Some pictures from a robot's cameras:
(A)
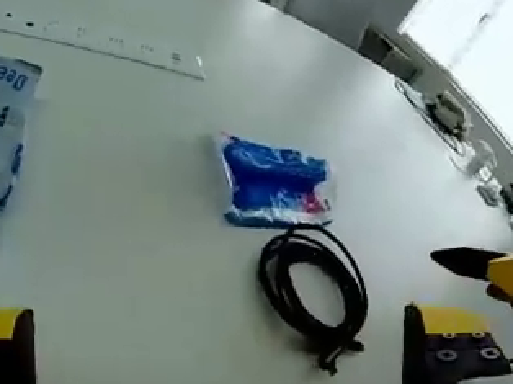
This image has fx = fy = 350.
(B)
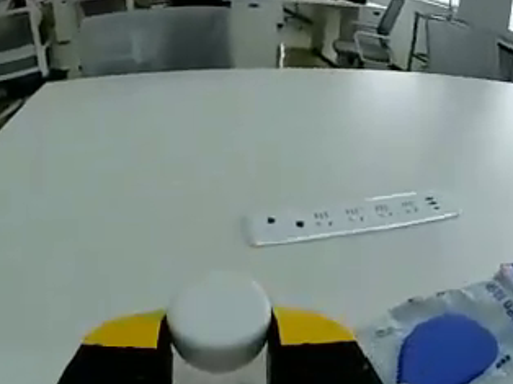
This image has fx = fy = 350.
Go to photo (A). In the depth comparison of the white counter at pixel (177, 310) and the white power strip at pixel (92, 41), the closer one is the white counter.
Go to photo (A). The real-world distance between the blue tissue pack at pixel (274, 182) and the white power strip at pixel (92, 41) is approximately 0.27 m.
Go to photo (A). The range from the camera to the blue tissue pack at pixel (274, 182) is 0.34 m.
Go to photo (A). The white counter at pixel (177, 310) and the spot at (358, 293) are 0.17 m apart.
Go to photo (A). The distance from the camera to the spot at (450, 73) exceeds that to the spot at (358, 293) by 1.78 m.
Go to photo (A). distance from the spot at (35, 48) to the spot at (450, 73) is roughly 2.51 m
